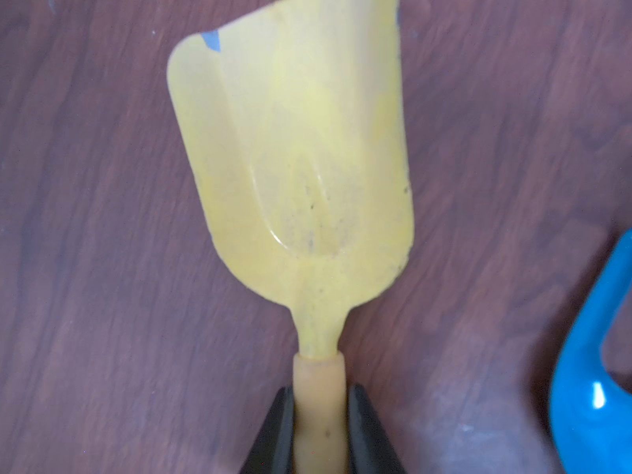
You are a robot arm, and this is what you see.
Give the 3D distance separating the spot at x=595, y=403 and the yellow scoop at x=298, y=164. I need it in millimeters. approx. 114 millimeters
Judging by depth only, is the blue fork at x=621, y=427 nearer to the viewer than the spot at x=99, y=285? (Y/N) Y
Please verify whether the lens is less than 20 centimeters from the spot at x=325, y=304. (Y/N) Y
